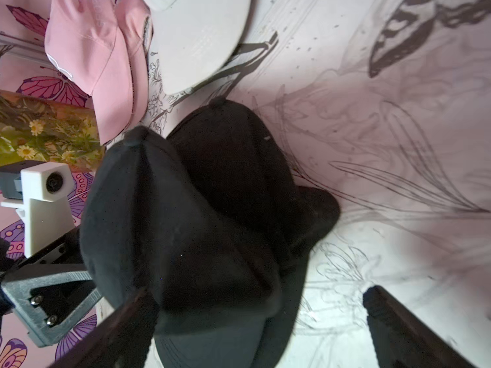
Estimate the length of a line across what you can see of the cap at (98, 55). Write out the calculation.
True span ≈ 10.6 cm
Endpoints: (58, 70), (126, 46)
Apparent span = √((126 − 58)² + (70 − 46)²) = 72 px
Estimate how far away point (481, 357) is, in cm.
9.3
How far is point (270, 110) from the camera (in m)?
0.172
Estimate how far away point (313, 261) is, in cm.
14.7
